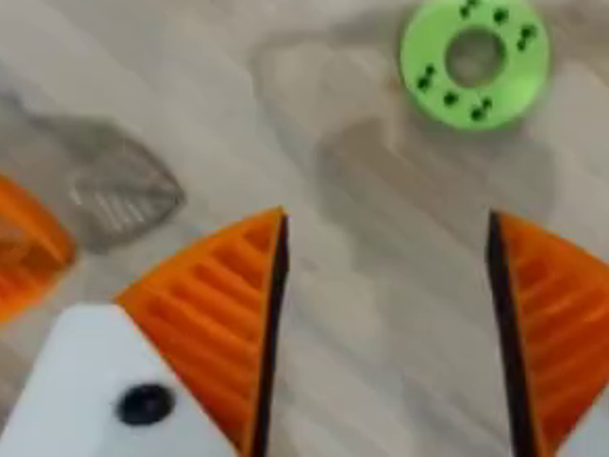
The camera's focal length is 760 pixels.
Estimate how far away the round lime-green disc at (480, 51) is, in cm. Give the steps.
Actual size ≈ 8.7 cm
Opposite edges: (422, 110), (527, 5)
Size in the image = √((527 − 422)² + (110 − 5)²) = 148 px
Depth = focal length × actual size / size in the image = 760 × 8.7 / 148 = 44.7 cm
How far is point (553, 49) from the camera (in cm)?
47.5
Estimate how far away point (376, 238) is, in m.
0.50
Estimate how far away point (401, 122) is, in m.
0.48
